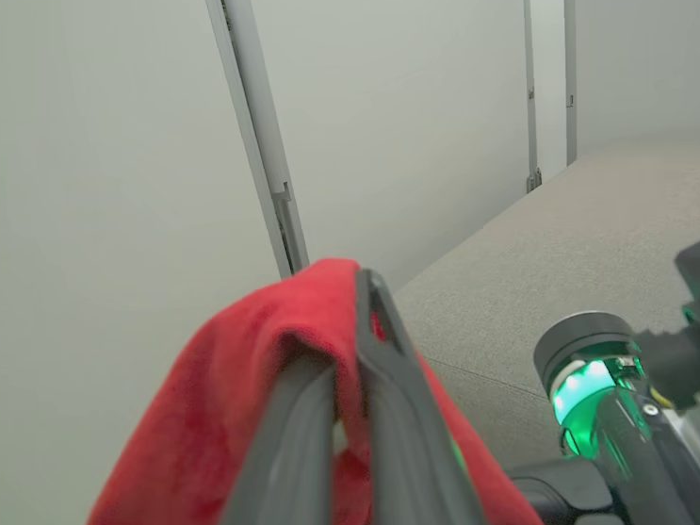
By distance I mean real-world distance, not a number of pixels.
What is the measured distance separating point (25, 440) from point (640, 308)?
0.738 metres

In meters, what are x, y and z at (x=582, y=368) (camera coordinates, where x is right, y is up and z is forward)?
(0.087, -0.039, 0.169)

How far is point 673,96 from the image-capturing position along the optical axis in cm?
114.7

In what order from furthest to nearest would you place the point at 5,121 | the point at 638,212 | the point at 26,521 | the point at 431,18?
the point at 431,18 > the point at 638,212 > the point at 26,521 > the point at 5,121

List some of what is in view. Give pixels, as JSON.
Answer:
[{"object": "red cloth", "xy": [203, 428]}]

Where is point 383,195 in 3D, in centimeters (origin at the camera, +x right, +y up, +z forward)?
(7.7, 14.8, 101.0)

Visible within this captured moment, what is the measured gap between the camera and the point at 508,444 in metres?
0.473

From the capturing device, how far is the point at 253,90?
0.735 meters

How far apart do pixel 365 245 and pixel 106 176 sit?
21.06 inches

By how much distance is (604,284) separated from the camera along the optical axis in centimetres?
55.4

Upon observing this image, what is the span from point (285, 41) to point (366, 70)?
0.204 metres

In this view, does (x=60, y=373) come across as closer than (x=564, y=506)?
No

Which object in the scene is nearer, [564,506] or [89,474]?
[564,506]

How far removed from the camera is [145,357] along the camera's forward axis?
26.07 inches

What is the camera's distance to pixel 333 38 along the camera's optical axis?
83.1 centimetres

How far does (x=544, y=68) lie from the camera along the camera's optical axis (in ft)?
4.421

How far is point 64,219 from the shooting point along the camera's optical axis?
560mm

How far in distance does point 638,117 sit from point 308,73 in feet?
3.163
